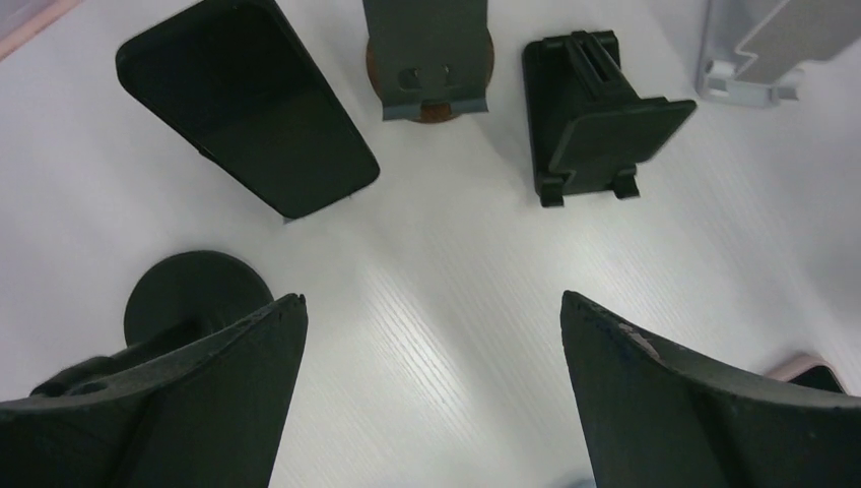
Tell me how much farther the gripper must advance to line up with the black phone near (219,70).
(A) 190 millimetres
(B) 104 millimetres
B
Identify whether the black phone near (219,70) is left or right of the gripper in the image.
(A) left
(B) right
A
